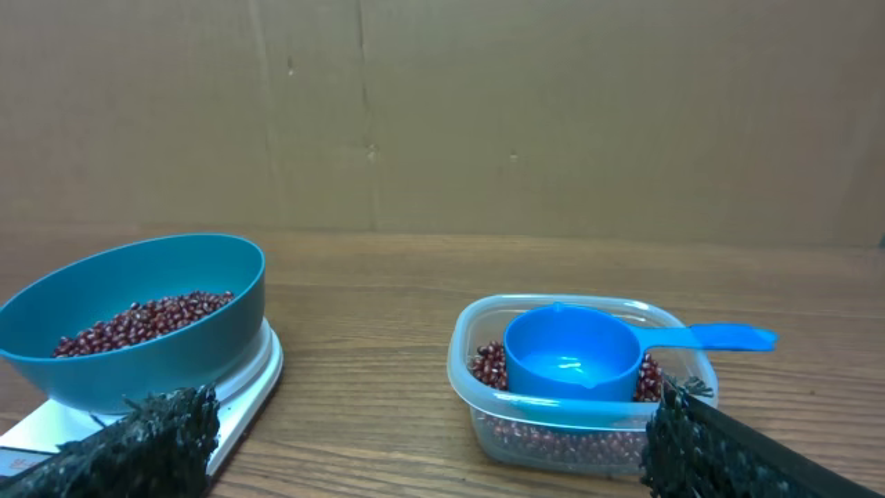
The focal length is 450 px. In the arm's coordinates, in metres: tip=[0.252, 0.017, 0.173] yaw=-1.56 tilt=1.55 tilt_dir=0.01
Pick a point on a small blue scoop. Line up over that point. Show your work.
Small blue scoop: at (573, 350)
Where the gripper would land: below the image
Offset right in the image ≈ 0.093 m
Offset up in the image ≈ 0.191 m
Image right, in the arm's axes = (cos(yaw), sin(yaw)) = (cos(-1.56), sin(-1.56)) = (0.011, -1.000)
Image up, in the arm's axes = (-sin(yaw), cos(yaw)) = (1.000, 0.011)
Move = offset right * image right + offset up * image up = 0.093 * (0.011, -1.000) + 0.191 * (1.000, 0.011) = (0.192, -0.091) m
Target = tip + move = (0.252, 0.017) + (0.192, -0.091) = (0.444, -0.074) m
Distance to move = sqrt(0.192^2 + (-0.091)^2) = 0.212 m
Lined up to begin with (within 0.02 m)? 0.212 >= 0.02, so no
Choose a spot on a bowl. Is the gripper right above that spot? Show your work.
Bowl: at (155, 269)
Where the gripper would land: below the image
Offset right in the image ≈ -0.252 m
Offset up in the image ≈ 0.268 m
Image right, in the arm's axes = (cos(yaw), sin(yaw)) = (cos(-1.56), sin(-1.56)) = (0.011, -1.000)
Image up, in the arm's axes = (-sin(yaw), cos(yaw)) = (1.000, 0.011)
Move = offset right * image right + offset up * image up = -0.252 * (0.011, -1.000) + 0.268 * (1.000, 0.011) = (0.265, 0.255) m
Target = tip + move = (0.252, 0.017) + (0.265, 0.255) = (0.517, 0.272) m
Distance to move = sqrt(0.265^2 + 0.255^2) = 0.368 m
Lined up (within 0.02 m)? 0.368 >= 0.02, so no
